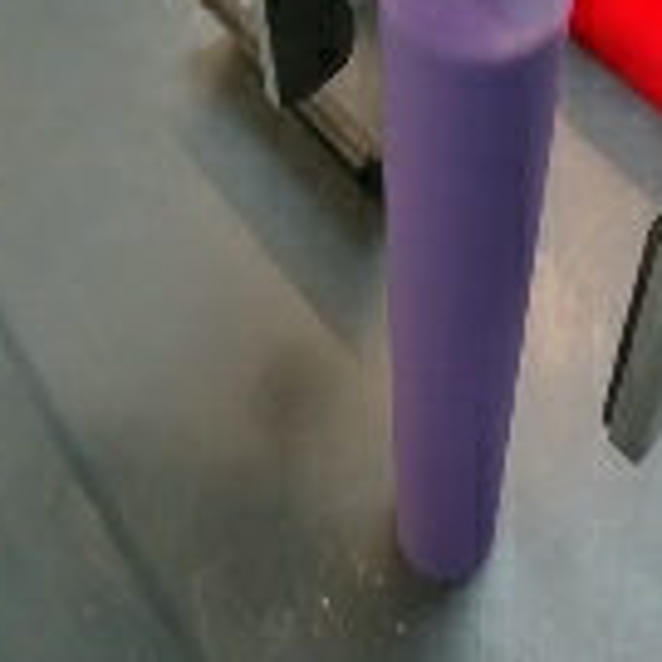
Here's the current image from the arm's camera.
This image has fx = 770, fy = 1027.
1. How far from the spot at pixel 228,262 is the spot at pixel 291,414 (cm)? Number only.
5.9
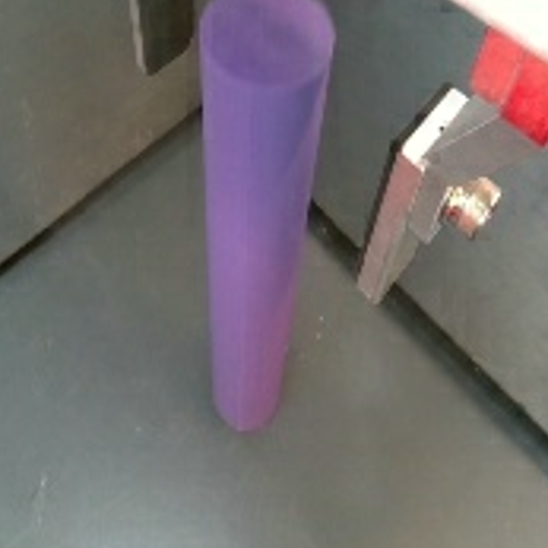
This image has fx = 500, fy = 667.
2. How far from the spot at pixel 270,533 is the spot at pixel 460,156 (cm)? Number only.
15.4
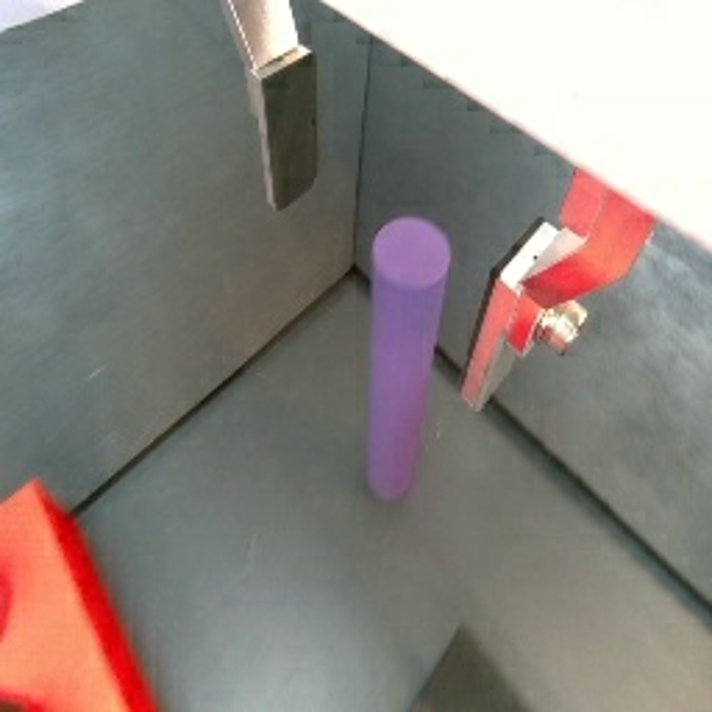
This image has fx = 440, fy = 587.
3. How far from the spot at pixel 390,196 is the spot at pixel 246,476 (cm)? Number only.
20.5
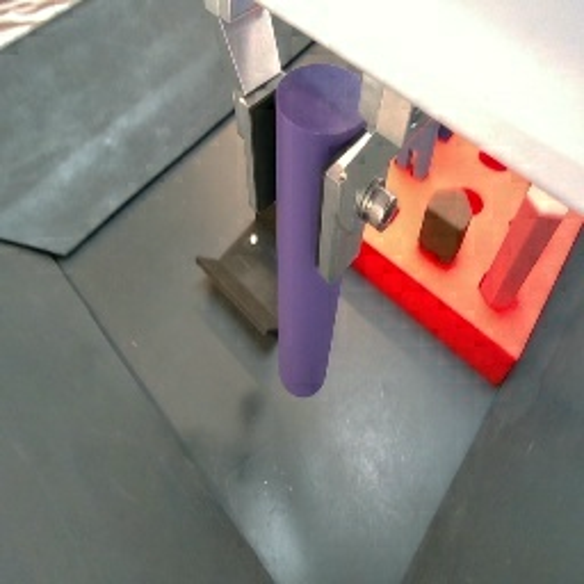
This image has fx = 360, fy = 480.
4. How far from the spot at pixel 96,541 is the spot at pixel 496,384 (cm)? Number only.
38.2
